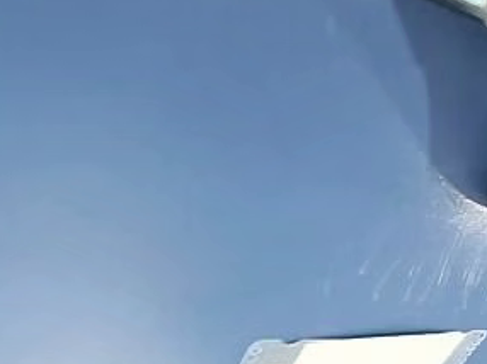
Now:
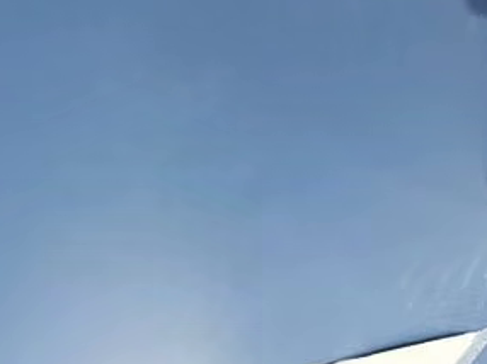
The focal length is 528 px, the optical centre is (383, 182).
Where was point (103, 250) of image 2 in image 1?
out of view
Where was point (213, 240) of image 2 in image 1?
out of view
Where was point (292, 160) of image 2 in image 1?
out of view
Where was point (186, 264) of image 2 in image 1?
out of view
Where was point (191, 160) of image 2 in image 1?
out of view
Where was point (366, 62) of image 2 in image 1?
out of view
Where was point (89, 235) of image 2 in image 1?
out of view
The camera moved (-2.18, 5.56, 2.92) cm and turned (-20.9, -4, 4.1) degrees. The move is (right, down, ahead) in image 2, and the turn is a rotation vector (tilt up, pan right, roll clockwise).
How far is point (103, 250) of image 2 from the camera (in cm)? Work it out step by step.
Same point in image 1: out of view, so can't triangulate
Depth by eye ≈ 7.9 cm
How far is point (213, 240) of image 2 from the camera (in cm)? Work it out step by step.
Same point in image 1: out of view, so can't triangulate
Depth by eye ≈ 8.7 cm
